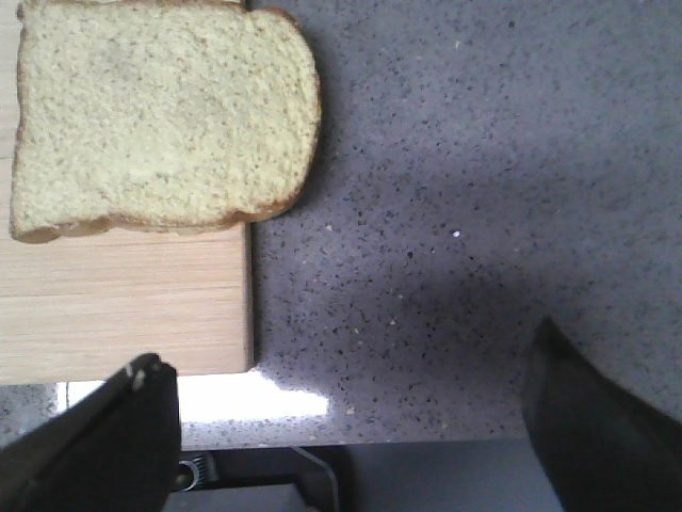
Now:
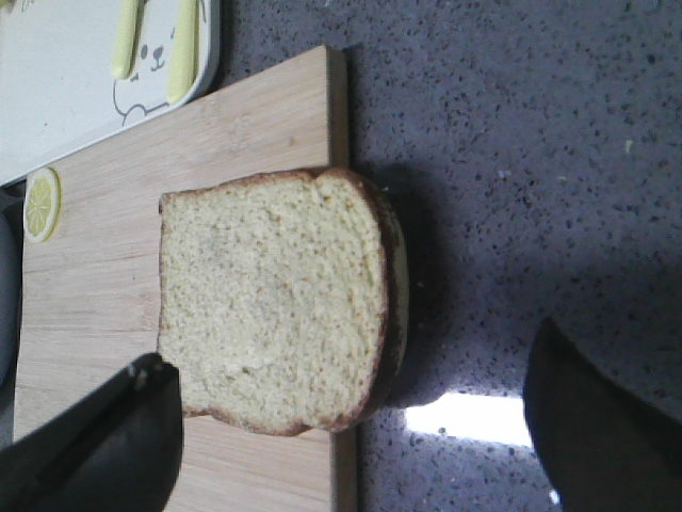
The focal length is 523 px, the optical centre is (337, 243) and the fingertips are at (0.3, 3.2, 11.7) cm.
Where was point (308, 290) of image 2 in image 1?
[242, 103]
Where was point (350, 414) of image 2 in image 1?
[286, 197]
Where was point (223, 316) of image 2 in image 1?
[128, 126]
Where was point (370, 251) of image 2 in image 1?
[305, 75]
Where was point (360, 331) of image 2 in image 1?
[296, 135]
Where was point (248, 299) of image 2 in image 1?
[166, 109]
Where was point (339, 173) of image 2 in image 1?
[276, 11]
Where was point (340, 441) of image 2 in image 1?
[248, 240]
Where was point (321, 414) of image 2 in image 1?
[256, 201]
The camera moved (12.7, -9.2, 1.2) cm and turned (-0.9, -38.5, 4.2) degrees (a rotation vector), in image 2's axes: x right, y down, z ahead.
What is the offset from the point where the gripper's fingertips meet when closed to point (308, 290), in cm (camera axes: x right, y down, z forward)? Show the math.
Match in image 1: (242, 103)
Lens distortion: small
Without the rotation = (242, 103) rotated by (0.9, 38.5, -4.2) degrees = (605, 72)
Shift in x = 605 - 308 = 297 px
Pixels from centre = 605 - 337 = 268 px
Depth = (focal length × move right - pixels from centre × move ahead) / shift = (523 × 12.7 - 268 × 1.2) / 297 = (6642.1 - 321.6) / 297 = 6320.5 / 297 = 21.3 cm
Right of the camera = (x - centre x) × depth / focal length = (308 - 337) × 21.3 / 523 = -1.2 cm
Down from the camera = (y - centre y) × depth / focal length = (290 - 243) × 21.3 / 523 = 1.9 cm
Offset = (right, down, depth) - fingertips = (-1.2, 1.9, 21.3) - (0.3, 3.2, 11.7) = (-1.5, -1.3, 9.6) cm
Between the fingers? no
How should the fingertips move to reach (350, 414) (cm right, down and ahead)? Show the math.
Match in image 1: (286, 197)
Lens distortion: small
Without the rotation = (286, 197) rotated by (0.9, 38.5, -4.2) degrees = (671, 169)
Shift in x = 671 - 350 = 321 px
Pixels from centre = 671 - 337 = 334 px
Depth = (focal length × move right - pixels from centre × move ahead) / shift = (523 × 12.7 - 334 × 1.2) / 321 = (6642.1 - 400.8) / 321 = 6241.3 / 321 = 19.4 cm
Right of the camera = (x - centre x) × depth / focal length = (350 - 337) × 19.4 / 523 = 0.5 cm
Down from the camera = (y - centre y) × depth / focal length = (414 - 243) × 19.4 / 523 = 6.3 cm
Offset = (right, down, depth) - fingertips = (0.5, 6.3, 19.4) - (0.3, 3.2, 11.7) = (0.2, 3.1, 7.7) cm
Between the fingers? no
